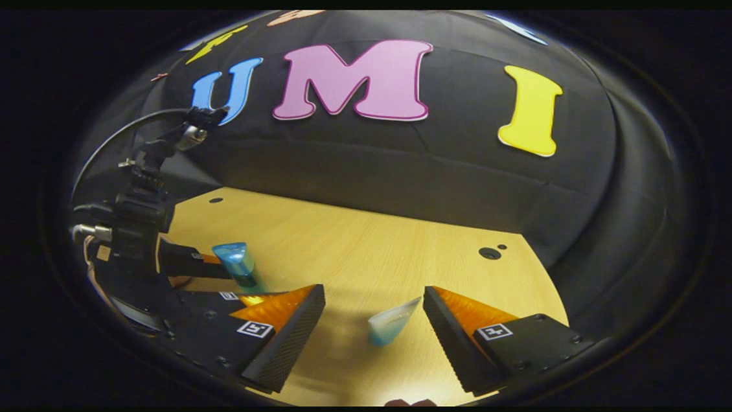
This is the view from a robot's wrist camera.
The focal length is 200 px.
[request] Depth comparison between point [341, 218] and point [464, 276]: which is farther? Answer in a sentence.
[reply] Point [341, 218] is more distant.
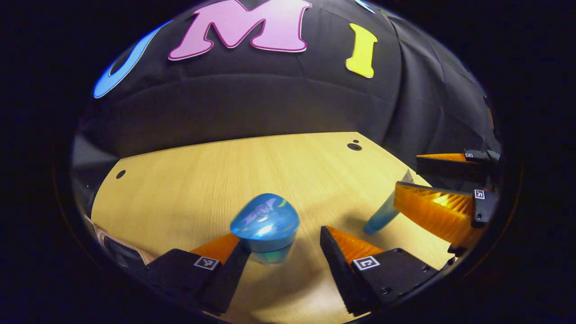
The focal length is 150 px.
[request] Depth comparison between the wooden table seen at [225, 175] and the blue skin care tube seen at [265, 223]: which is farther? Answer in a sentence.
[reply] The wooden table is more distant.
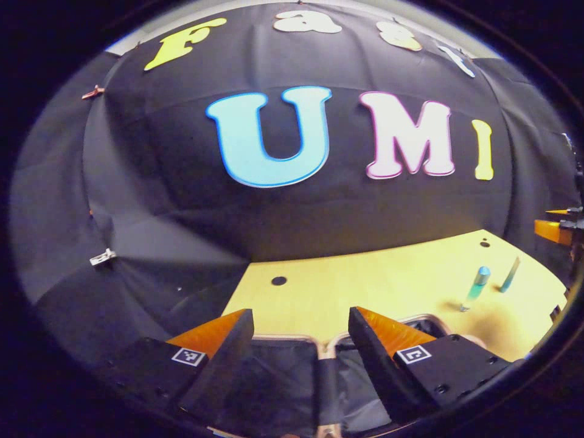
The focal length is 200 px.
[request] Depth comparison between point [199, 128] and point [288, 235]: which is farther? Answer in a sentence.
[reply] Point [288, 235] is more distant.
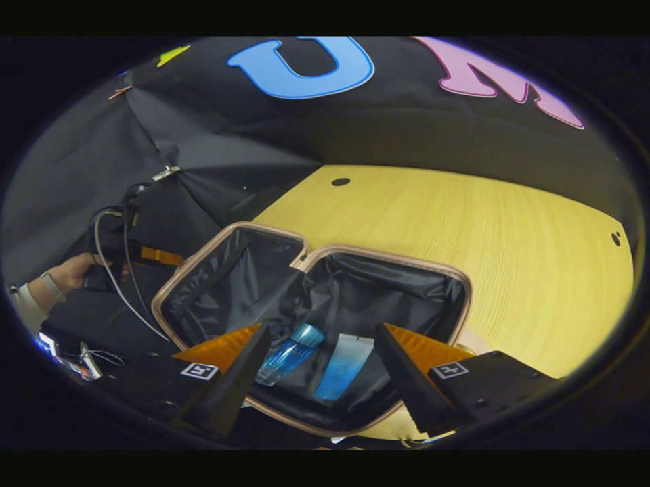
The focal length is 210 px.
[request] Depth comparison between point [223, 343] and point [334, 134]: which is farther? Answer in a sentence.
[reply] Point [334, 134] is more distant.
